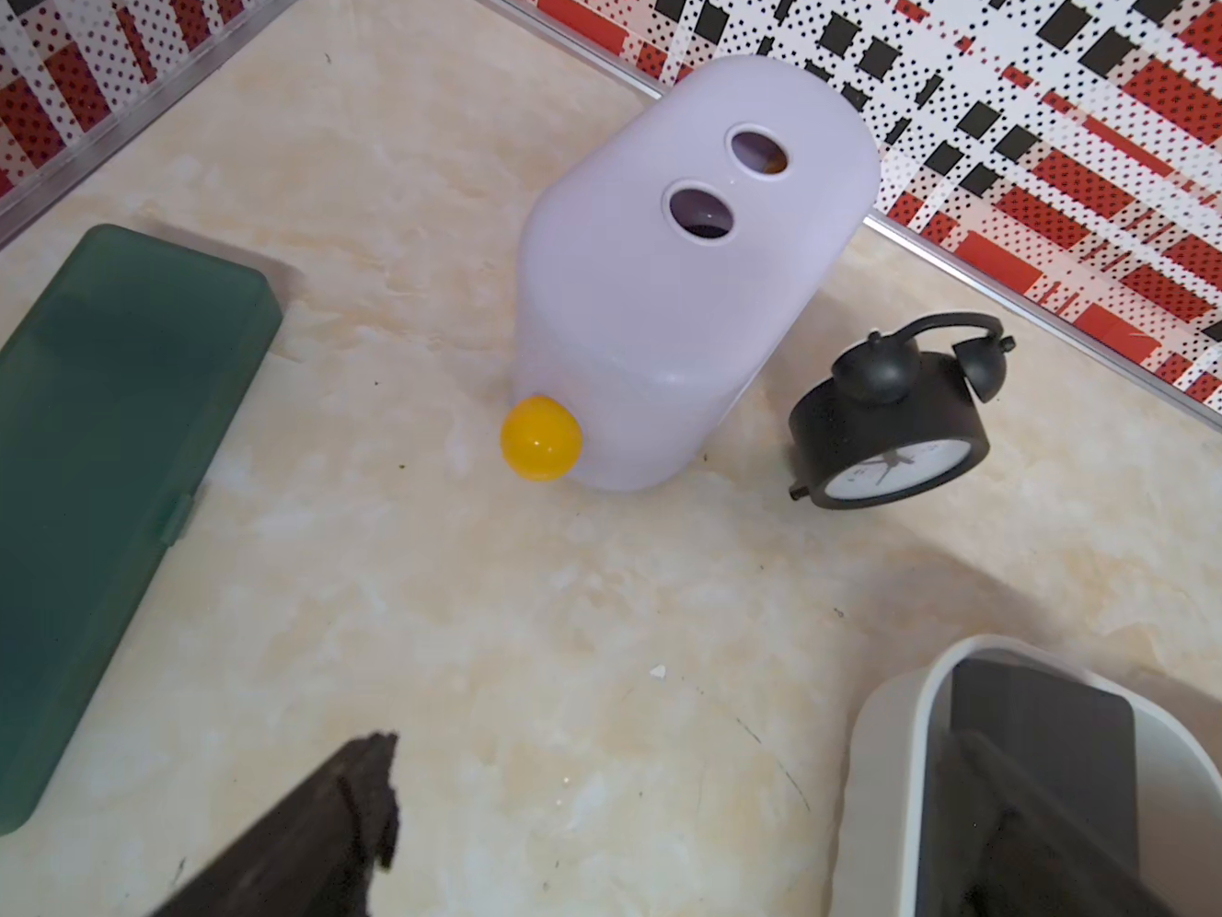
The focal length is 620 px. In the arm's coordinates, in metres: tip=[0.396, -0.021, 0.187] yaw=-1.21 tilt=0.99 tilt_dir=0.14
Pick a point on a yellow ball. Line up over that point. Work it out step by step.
Yellow ball: pixel (543, 434)
Spot straight below the gripper: (515, 768)
Error right in the picture: about -0.009 m (measured parallel to the ground, though from here the point appears right of the landing spot)
Error up in the picture: about 0.102 m
Picture right, in the arm's axes = (cos(yaw), sin(yaw)) = (cos(-1.21), sin(-1.21)) = (0.353, -0.936)
Picture up, in the arm's axes = (-sin(yaw), cos(yaw)) = (0.936, 0.353)
Move = error right * picture right + error up * picture up = -0.009 * (0.353, -0.936) + 0.102 * (0.936, 0.353) = (0.092, 0.044) m
Target = tip + move = (0.396, -0.021) + (0.092, 0.044) = (0.488, 0.023) m
Distance to move = sqrt(0.092^2 + 0.044^2) = 0.102 m
Lined up before the move (within 0.02 m)? 0.102 >= 0.02, so no
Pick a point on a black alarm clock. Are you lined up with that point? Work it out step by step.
Black alarm clock: pixel (886, 430)
Spot straight below the gripper: (515, 768)
Error right in the picture: about 0.136 m
Error up in the picture: about 0.121 m
Picture right, in the arm's axes = (cos(yaw), sin(yaw)) = (cos(-1.21), sin(-1.21)) = (0.353, -0.936)
Picture up, in the arm's axes = (-sin(yaw), cos(yaw)) = (0.936, 0.353)
Move = error right * picture right + error up * picture up = 0.136 * (0.353, -0.936) + 0.121 * (0.936, 0.353) = (0.161, -0.085) m
Target = tip + move = (0.396, -0.021) + (0.161, -0.085) = (0.557, -0.106) m
Distance to move = sqrt(0.161^2 + (-0.085)^2) = 0.182 m
Lined up (within 0.02 m)? 0.182 >= 0.02, so no
